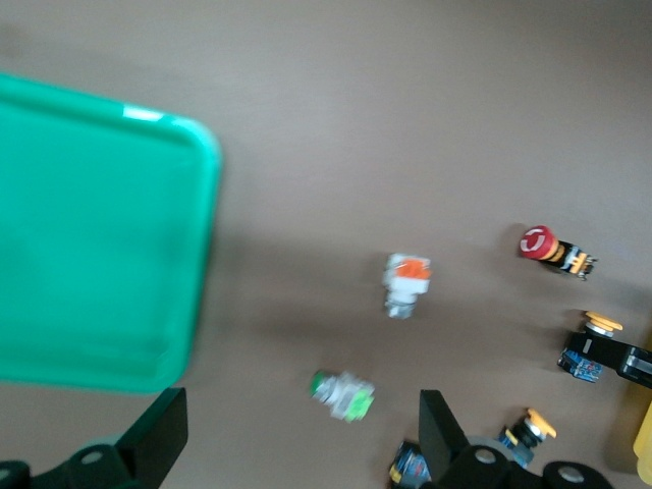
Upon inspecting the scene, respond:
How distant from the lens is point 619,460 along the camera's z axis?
1.790ft

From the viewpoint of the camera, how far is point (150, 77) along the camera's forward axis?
1.162 ft

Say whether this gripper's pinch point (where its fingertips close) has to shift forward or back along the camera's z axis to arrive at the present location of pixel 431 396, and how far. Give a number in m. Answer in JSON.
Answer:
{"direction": "back", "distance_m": 0.024}

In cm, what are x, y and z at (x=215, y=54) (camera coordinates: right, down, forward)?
(-10.4, -17.8, 35.8)

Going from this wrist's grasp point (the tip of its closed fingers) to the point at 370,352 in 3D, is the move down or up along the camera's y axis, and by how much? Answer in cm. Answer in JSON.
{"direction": "down", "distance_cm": 5.6}

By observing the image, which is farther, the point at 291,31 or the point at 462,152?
the point at 462,152

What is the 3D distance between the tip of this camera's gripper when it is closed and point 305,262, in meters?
0.255

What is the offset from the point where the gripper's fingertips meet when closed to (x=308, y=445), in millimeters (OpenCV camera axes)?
(-15, 171, 301)

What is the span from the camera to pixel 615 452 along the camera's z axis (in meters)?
0.541

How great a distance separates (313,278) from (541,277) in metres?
0.269

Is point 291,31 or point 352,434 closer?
point 291,31

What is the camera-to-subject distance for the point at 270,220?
399 millimetres

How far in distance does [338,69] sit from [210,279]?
24.3 centimetres

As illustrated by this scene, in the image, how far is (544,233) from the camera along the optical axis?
0.418 meters

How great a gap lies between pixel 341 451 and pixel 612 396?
1.201 ft

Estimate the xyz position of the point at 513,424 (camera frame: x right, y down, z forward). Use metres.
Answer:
(0.236, 0.224, 0.500)

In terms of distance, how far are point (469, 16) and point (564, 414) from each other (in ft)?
1.613

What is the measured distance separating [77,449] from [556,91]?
63.7 cm

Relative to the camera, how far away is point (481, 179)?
42.2 centimetres

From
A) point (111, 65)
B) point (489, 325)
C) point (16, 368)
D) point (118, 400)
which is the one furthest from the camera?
point (489, 325)

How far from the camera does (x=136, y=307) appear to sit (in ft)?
1.296

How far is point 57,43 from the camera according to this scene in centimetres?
33.8

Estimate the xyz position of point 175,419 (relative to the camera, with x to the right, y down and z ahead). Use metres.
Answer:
(-0.055, 0.061, 0.140)

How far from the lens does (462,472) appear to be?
98mm

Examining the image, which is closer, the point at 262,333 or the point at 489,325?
the point at 262,333

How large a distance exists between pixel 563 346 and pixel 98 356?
0.535 m

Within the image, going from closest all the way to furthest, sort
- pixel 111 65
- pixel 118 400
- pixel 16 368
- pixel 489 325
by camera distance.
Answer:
pixel 111 65 < pixel 16 368 < pixel 118 400 < pixel 489 325
